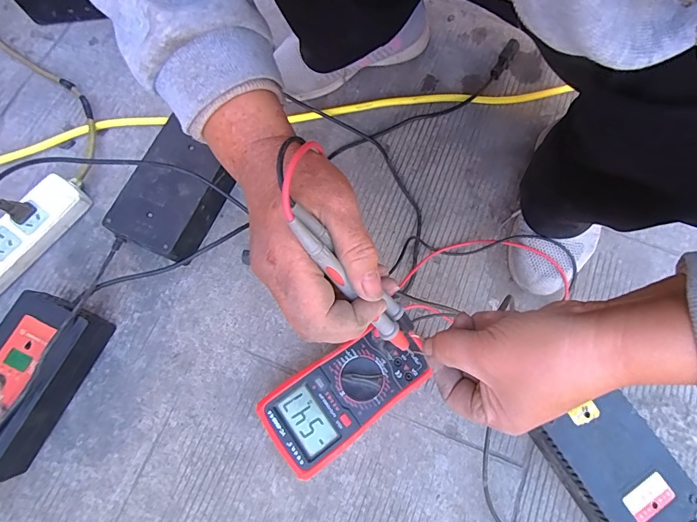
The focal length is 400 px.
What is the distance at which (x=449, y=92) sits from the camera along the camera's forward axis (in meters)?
0.570

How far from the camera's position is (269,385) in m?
0.468

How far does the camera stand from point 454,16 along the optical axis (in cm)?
60.3

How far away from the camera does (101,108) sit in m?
0.571

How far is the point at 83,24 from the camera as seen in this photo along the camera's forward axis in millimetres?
609

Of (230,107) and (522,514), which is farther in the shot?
(522,514)

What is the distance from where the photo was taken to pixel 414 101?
22.22 inches

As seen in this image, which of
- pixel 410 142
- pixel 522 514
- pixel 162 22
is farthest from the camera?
pixel 410 142

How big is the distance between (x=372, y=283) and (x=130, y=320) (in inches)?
15.09

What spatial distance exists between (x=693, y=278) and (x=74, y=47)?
772mm

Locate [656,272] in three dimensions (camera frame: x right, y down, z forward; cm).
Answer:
(38.7, 1.4, 49.0)

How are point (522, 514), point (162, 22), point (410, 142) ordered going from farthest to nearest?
point (410, 142), point (522, 514), point (162, 22)

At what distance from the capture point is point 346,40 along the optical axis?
47.4 cm

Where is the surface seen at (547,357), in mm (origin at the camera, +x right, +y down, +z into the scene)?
(107, 52, 212)

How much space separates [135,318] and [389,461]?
0.340 metres

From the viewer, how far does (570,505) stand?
1.397ft

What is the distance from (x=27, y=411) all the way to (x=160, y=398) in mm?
118

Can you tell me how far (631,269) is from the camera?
0.493m

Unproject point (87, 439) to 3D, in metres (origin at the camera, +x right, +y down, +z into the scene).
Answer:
(-0.287, 0.198, 0.456)

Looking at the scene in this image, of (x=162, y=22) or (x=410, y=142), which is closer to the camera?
(x=162, y=22)

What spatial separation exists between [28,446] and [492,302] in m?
0.530

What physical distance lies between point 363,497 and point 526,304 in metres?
0.290
